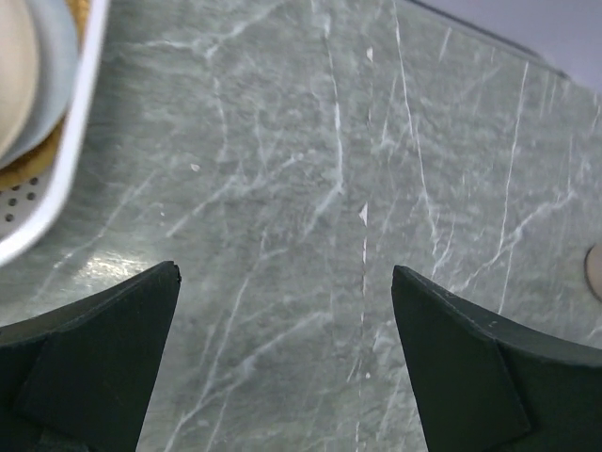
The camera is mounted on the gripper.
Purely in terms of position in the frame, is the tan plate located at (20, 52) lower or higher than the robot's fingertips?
higher
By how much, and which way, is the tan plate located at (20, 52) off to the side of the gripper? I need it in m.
left: 0.148 m
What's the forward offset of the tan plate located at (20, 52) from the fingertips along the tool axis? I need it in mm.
118 mm
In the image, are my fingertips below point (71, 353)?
no
